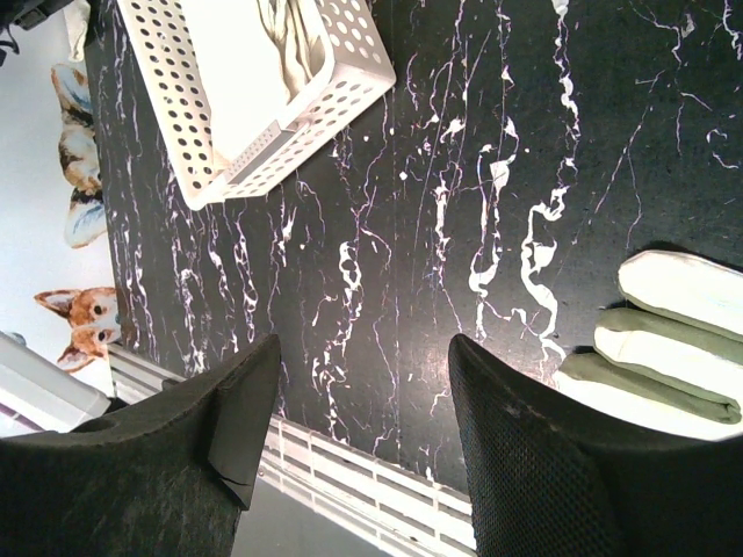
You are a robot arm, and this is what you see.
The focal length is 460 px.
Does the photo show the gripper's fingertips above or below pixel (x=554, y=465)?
The gripper's fingertips appear above pixel (x=554, y=465) in the photo.
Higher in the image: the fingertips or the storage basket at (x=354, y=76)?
The storage basket at (x=354, y=76) is higher in the image.
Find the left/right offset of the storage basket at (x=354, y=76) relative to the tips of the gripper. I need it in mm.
Relative to the jaws, the side-to-side position of the storage basket is 10 millimetres to the left.
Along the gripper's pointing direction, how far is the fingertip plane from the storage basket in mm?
Only counting the approach direction, the storage basket is forward of the fingertip plane by 222 millimetres.
